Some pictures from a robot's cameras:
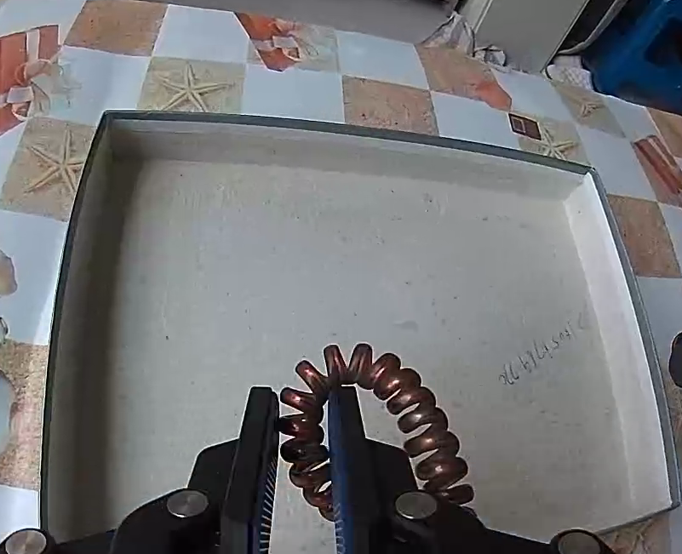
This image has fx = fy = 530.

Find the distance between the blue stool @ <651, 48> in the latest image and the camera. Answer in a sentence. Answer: The blue stool @ <651, 48> in the latest image sits about 51.4 in away.
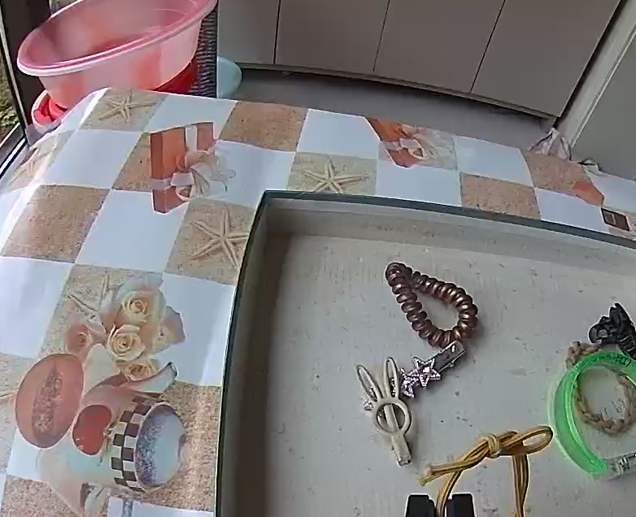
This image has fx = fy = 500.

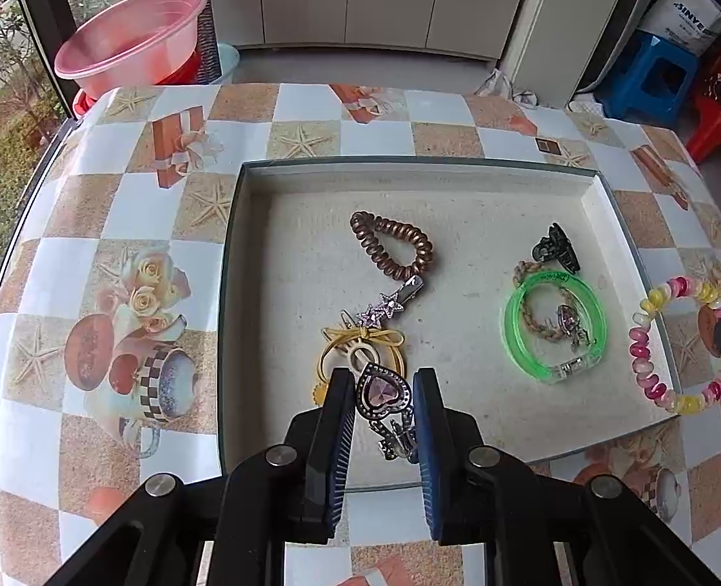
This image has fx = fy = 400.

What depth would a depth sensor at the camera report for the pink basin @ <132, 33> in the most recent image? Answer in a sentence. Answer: I'd estimate 29.9 in.
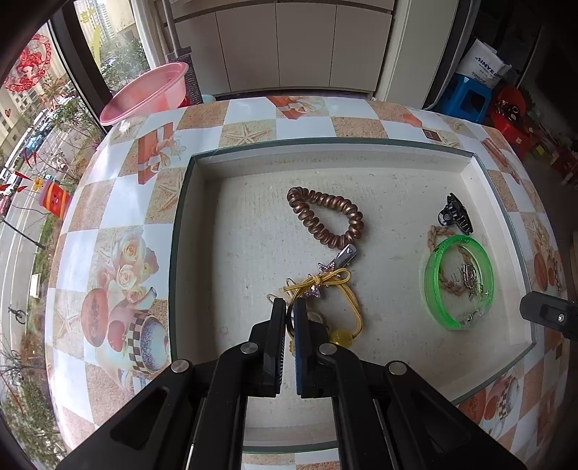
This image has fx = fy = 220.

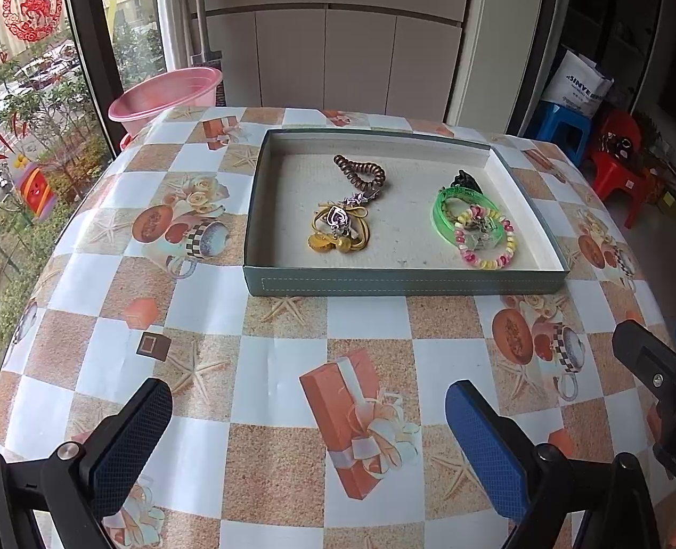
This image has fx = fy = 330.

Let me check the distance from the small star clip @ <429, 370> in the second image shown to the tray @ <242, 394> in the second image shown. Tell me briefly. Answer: Around 3.8 in.
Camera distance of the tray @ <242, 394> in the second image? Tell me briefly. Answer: 9.5 in, roughly.
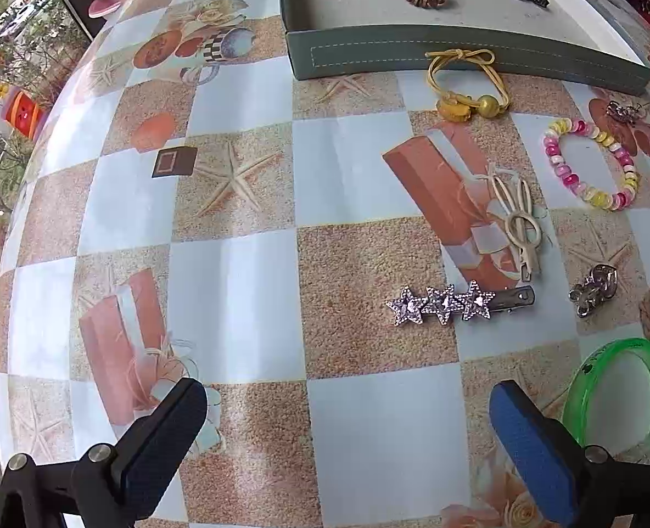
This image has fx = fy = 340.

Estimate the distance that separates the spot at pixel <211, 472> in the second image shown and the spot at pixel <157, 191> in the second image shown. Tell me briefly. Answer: Somewhere around 7.7 in.
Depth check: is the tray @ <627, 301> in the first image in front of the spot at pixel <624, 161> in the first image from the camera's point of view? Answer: Yes.
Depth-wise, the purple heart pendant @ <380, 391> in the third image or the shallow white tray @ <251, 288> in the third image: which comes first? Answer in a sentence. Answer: The nearer one is the purple heart pendant.
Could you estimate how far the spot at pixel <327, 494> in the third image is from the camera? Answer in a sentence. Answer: I'd say 2.8 in.
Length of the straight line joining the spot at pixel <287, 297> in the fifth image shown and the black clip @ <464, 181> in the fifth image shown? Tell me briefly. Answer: ~9.2 in
